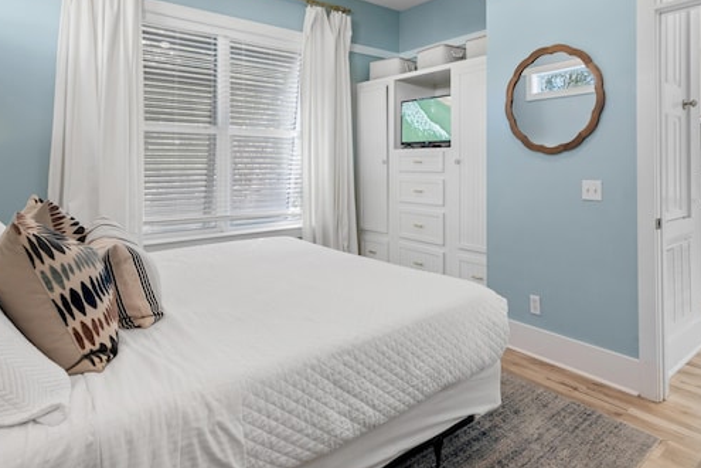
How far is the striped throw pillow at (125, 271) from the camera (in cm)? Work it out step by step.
Edge pixels: (102, 219), (147, 328)
Physical span: about 38.1 cm
Span in the image = sqrt((147 - 102)^2 + (328 - 219)^2) = 118 px
Focal length: about 450 px
Depth = focal length * physical span / span in the image = 450 * 38.1 / 118 = 145.3 cm
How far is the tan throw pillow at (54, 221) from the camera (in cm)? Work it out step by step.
Edge pixels: (26, 202), (86, 236)
Physical span: about 25.7 cm
Span in the image = sqrt((86 - 26)^2 + (236 - 202)^2) = 69 px
Depth = focal length * physical span / span in the image = 450 * 25.7 / 69 = 167.6 cm
